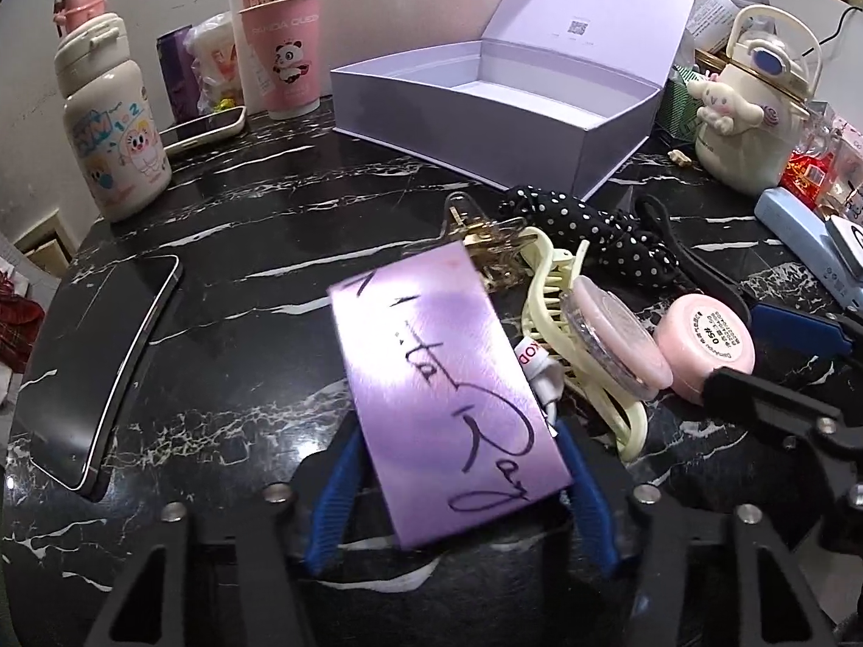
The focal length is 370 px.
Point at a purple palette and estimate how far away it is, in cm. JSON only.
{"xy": [443, 391], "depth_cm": 10.3}
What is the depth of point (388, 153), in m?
0.258
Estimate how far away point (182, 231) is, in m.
0.200
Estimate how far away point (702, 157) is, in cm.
27.6
